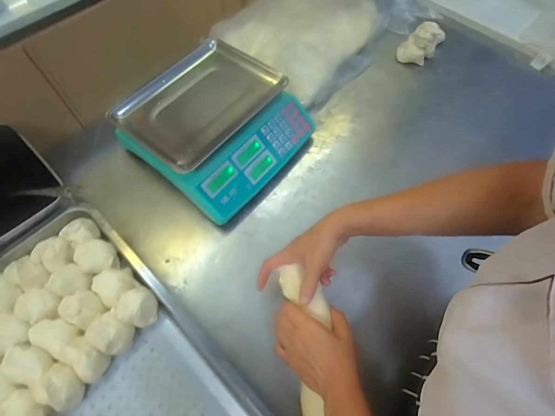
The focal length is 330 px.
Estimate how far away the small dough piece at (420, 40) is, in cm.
76.3
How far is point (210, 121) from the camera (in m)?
0.567
